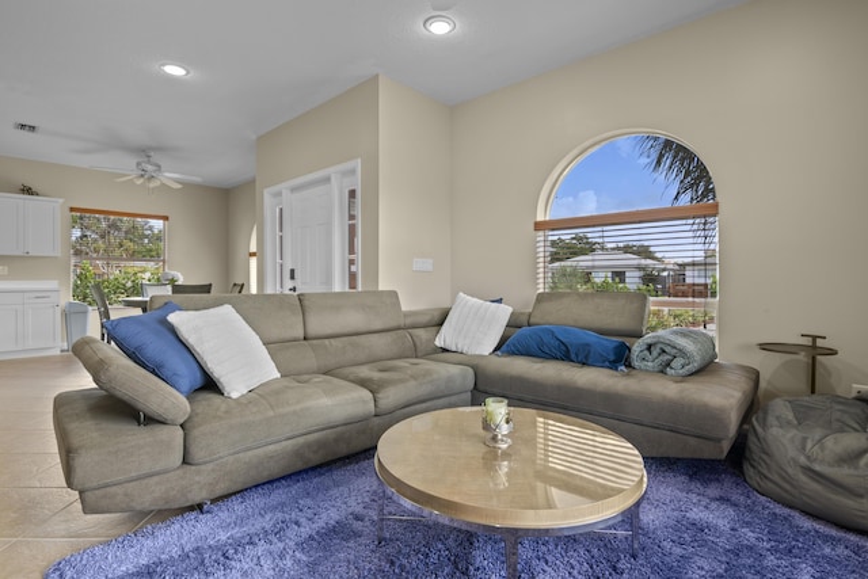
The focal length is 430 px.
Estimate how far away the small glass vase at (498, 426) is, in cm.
160.1
